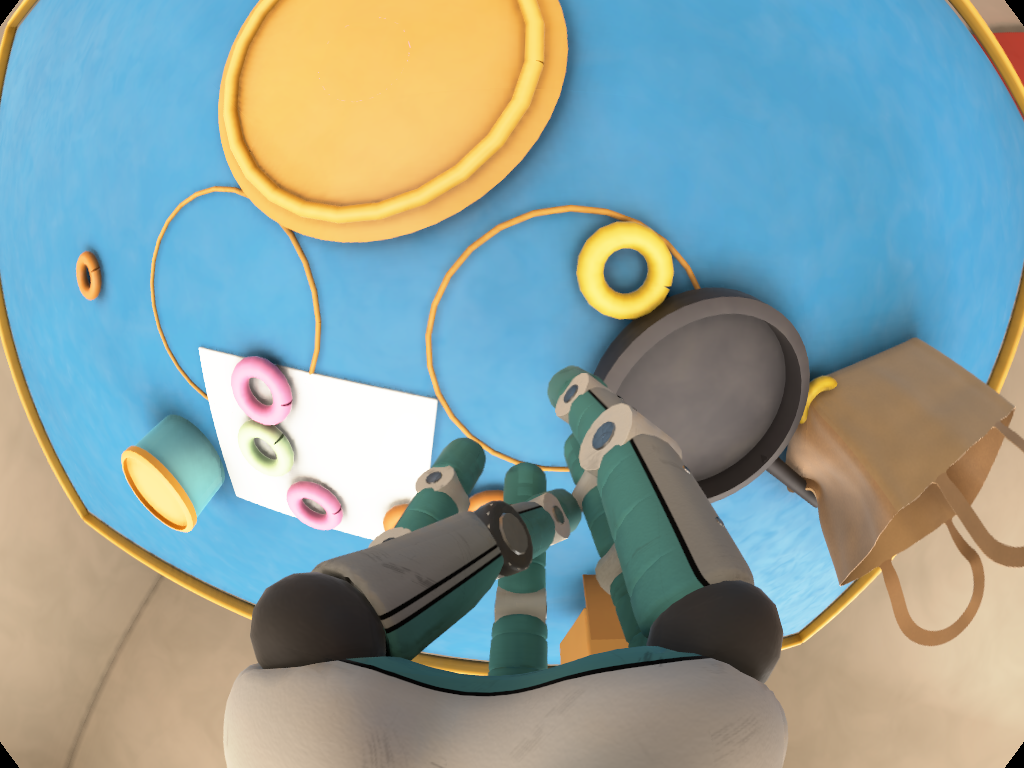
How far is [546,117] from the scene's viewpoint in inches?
6.39

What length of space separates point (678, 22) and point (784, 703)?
9.994 ft

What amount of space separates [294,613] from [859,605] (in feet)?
8.228

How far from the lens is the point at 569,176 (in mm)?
190

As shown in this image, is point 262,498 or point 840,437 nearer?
point 840,437

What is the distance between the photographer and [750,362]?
0.765 feet

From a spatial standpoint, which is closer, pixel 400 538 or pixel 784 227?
pixel 400 538

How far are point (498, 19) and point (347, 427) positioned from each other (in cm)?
29.1

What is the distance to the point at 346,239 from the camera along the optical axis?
0.639 ft

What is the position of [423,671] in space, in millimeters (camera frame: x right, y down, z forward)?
(-11, 36, 36)

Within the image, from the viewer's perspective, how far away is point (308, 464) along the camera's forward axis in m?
0.293

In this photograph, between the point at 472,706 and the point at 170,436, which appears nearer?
the point at 472,706

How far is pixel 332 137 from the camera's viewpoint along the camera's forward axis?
6.40 inches

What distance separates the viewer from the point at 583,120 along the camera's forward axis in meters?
0.174

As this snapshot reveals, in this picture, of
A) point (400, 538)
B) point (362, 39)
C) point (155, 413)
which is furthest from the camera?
point (155, 413)

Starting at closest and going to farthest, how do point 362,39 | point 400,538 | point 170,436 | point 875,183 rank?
point 400,538 → point 362,39 → point 875,183 → point 170,436

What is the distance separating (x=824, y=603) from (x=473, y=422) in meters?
0.784

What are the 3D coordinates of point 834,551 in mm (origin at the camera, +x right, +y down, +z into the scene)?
(273, 142, 213)

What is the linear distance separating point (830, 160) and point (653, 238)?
16.6cm

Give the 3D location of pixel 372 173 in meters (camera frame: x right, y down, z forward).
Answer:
(-0.076, -0.115, 0.174)

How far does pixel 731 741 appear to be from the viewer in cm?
1.8

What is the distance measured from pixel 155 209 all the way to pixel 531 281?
1.040ft

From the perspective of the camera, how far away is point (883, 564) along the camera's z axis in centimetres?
17.6
